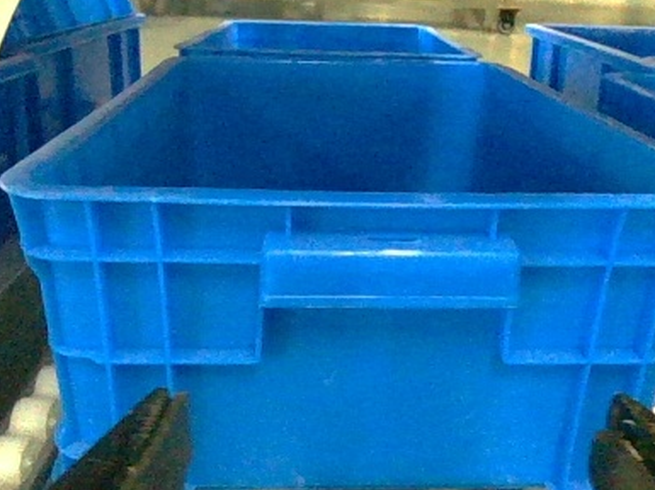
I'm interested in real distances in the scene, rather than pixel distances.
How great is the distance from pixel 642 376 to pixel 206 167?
48.3 centimetres

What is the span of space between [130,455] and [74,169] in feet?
0.91

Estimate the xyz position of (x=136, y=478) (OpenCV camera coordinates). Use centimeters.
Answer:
(-2.3, 2.8, 8.3)

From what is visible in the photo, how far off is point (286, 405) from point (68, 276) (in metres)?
0.11

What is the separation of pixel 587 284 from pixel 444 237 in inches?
2.72

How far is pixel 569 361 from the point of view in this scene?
0.30 meters

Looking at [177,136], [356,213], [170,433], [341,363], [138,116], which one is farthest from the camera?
[177,136]

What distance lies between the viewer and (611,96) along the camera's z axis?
61.6cm

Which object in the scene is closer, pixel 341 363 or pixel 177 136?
pixel 341 363

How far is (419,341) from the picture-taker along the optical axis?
30.0 centimetres

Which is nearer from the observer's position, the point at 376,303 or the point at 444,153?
the point at 376,303

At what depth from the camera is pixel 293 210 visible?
0.881 feet

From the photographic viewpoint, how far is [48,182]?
0.31m

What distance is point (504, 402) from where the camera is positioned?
1.045 ft

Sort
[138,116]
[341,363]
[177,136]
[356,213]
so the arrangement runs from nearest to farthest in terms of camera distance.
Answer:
[356,213] < [341,363] < [138,116] < [177,136]

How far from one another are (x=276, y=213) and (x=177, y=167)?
0.37 meters

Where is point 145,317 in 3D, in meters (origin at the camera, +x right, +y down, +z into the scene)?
(-0.078, 0.031, 0.292)

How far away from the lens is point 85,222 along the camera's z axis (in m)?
0.27

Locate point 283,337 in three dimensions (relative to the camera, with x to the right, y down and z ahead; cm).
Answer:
(-1.9, 4.0, 29.8)

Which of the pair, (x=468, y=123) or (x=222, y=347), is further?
(x=468, y=123)

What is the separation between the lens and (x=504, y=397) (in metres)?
0.32

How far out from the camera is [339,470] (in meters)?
0.34

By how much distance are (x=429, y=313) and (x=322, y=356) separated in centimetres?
5.1
